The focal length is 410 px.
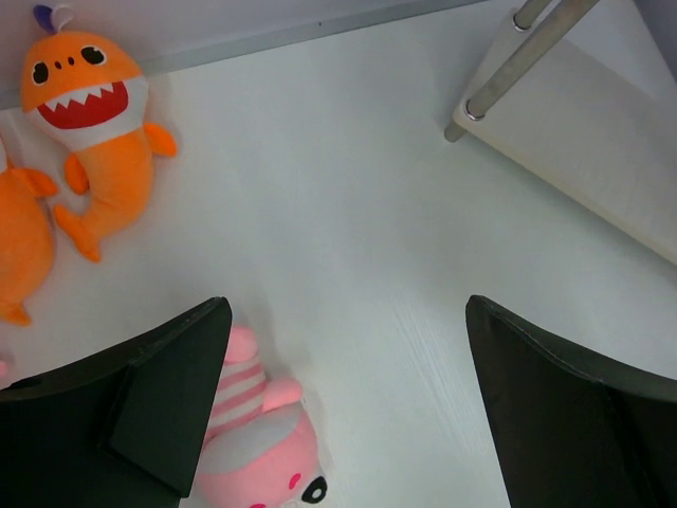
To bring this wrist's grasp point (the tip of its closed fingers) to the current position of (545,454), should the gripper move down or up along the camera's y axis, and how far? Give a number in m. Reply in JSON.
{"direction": "down", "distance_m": 0.025}

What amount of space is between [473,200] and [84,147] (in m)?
0.459

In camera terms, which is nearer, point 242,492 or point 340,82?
point 242,492

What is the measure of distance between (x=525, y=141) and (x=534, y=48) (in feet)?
0.472

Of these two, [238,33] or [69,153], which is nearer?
[69,153]

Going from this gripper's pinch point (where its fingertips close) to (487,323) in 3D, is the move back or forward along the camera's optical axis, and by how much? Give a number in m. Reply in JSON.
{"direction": "back", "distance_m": 0.023}

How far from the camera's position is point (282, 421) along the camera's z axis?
392 mm

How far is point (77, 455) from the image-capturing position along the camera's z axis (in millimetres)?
67

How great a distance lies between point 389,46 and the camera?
0.575 m

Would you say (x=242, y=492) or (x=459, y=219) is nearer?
(x=242, y=492)

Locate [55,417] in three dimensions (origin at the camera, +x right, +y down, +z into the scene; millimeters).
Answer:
(-44, 25, 62)

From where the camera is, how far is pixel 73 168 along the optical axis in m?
0.435

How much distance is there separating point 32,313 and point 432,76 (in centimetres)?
56.8

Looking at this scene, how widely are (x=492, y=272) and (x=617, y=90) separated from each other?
0.310 meters

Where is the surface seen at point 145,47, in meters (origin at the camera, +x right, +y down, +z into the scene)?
(-0.238, -0.249, 0.490)

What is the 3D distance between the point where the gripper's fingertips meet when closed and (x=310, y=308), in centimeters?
34.0

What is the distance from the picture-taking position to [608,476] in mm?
68

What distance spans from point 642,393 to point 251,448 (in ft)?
1.197

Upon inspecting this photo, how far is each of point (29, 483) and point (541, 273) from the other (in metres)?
0.584

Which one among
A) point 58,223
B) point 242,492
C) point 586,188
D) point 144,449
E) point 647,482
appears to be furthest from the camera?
point 586,188

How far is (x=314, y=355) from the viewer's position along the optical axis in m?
0.475

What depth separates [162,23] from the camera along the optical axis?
0.469 metres

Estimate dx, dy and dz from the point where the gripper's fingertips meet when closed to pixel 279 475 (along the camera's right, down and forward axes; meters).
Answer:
(-0.059, 0.180, 0.221)

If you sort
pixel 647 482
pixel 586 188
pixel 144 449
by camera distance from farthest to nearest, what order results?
1. pixel 586 188
2. pixel 144 449
3. pixel 647 482

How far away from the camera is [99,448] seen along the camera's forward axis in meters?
0.073

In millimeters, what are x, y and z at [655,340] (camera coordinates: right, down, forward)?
(436, 120, 572)

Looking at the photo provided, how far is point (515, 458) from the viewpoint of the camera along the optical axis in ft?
0.346
